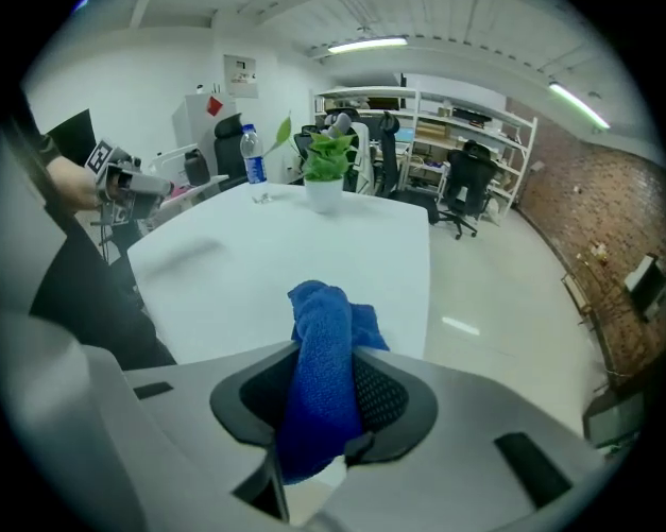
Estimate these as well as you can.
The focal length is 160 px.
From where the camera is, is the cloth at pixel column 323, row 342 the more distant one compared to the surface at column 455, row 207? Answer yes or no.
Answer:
No.
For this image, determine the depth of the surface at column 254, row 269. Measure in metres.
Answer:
0.250 metres.
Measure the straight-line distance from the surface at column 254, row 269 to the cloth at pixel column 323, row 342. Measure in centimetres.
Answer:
20.8 centimetres.
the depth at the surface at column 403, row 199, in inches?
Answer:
44.9 inches.
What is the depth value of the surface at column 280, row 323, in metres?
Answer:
0.182 metres.
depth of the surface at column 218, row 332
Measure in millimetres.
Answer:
166 millimetres.
